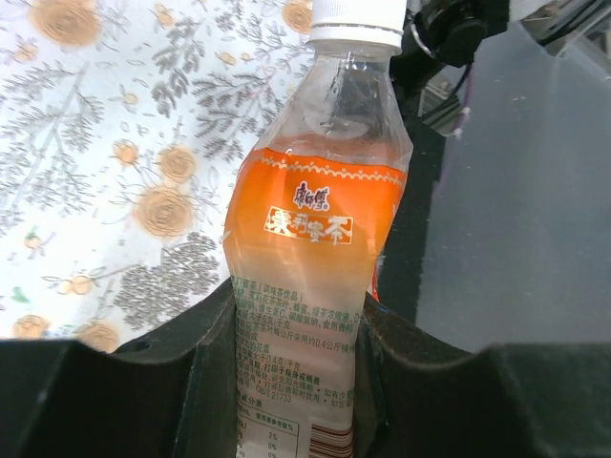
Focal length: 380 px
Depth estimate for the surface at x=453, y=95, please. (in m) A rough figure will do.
0.47 metres
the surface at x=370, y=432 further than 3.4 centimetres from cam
yes
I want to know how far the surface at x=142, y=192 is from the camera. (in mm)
286 millimetres
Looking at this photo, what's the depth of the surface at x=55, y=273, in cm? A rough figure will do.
25 centimetres
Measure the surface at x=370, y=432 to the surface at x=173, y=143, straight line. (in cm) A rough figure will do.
28 centimetres
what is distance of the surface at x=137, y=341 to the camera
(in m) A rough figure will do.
0.08 metres
